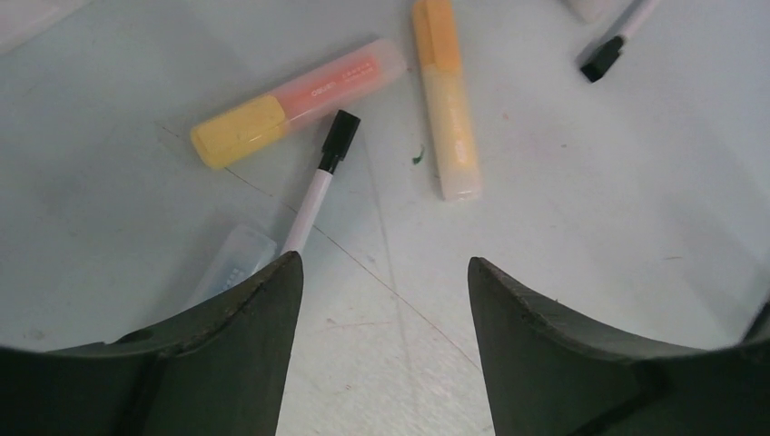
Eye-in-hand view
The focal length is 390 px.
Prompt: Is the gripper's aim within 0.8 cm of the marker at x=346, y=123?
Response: no

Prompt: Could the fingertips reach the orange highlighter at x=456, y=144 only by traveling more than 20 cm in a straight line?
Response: no

